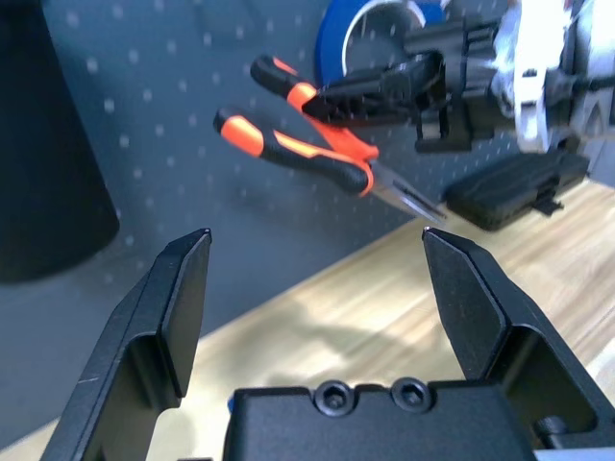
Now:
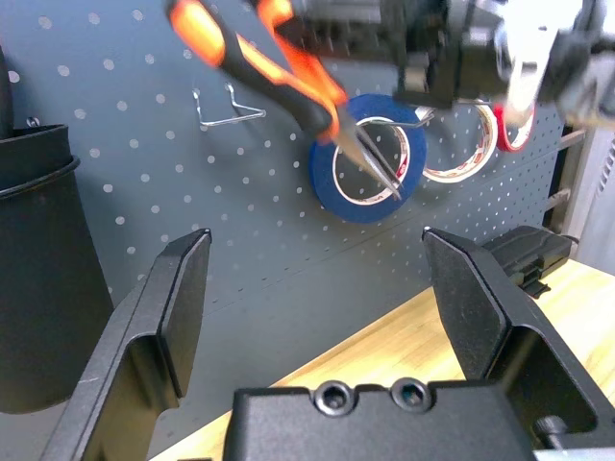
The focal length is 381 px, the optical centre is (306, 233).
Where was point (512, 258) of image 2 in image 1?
[526, 175]
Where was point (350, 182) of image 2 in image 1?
hidden
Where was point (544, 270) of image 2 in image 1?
[558, 188]
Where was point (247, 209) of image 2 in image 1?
[250, 102]
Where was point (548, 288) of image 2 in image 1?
[560, 206]
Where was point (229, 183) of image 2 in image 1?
[230, 69]
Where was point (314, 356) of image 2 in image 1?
[321, 270]
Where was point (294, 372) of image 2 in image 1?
[300, 284]
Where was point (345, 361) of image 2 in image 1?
[352, 274]
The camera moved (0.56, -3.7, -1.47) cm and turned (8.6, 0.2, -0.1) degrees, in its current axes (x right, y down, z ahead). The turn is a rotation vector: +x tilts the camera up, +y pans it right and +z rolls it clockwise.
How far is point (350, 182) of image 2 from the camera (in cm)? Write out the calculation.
Same point in image 1: hidden, so can't triangulate
Depth by eye ≈ 37.4 cm
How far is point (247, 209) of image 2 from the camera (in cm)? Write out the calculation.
Same point in image 1: (250, 102)
Lens distortion: small
Without the rotation = (250, 102) rotated by (-8.6, -0.2, 0.1) degrees = (251, 163)
Parallax in y = 163 - 209 = -46 px
Pixels from centre = 163 - 233 = -70 px
Depth = (focal length · move down - pixels from centre · move ahead) / parallax = (381 · (-3.7) - (-70) · (-1.47)) / (-46) = (-1409.7 - 102.9) / (-46) = -1512.6 / (-46) = 32.9 cm
